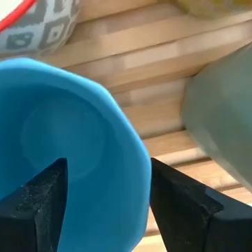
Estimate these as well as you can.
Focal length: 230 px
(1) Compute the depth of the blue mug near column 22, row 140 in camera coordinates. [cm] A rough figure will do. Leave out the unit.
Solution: 15
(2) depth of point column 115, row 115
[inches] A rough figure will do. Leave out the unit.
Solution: 3
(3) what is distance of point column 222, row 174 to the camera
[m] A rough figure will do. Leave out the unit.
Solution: 0.19
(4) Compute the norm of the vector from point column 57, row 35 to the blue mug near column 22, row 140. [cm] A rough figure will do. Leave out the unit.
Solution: 8
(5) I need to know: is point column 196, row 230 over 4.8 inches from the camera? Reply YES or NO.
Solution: NO.
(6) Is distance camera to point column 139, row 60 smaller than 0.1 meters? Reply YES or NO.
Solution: NO.
